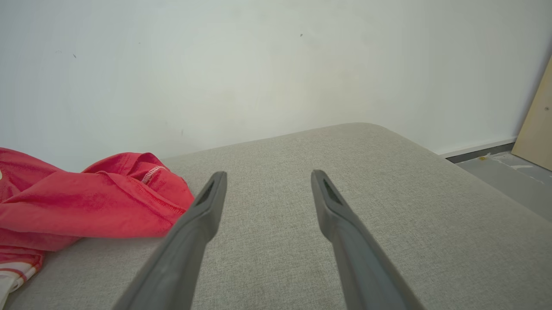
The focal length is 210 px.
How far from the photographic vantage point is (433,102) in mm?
680

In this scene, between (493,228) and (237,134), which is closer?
(493,228)

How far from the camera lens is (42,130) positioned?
55.2cm

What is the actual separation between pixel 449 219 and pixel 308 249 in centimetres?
15.7

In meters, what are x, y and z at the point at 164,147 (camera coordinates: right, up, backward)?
(-0.335, 0.074, -0.627)

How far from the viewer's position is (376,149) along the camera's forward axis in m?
0.371

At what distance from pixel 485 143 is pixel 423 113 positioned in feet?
1.130

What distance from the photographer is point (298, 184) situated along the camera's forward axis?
299mm

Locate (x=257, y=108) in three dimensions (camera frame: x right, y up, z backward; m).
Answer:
(-0.057, 0.187, -0.615)

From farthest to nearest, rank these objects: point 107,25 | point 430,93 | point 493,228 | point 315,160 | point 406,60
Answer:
1. point 430,93
2. point 406,60
3. point 107,25
4. point 315,160
5. point 493,228

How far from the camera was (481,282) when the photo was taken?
0.542 ft

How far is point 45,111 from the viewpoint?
53.4 cm

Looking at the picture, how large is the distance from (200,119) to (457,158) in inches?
36.43

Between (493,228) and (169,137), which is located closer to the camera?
(493,228)

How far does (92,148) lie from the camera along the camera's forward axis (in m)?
0.595

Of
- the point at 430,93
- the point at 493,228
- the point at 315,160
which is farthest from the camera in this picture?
the point at 430,93

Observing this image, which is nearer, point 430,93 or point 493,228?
point 493,228

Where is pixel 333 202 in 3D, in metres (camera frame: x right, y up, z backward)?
(0.024, -0.013, -0.089)

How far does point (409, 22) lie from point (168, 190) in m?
0.731

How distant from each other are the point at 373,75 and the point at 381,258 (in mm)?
684

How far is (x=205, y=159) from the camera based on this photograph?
0.412m

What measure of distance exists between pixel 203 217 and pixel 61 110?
73.8cm

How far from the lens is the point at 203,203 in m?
0.087
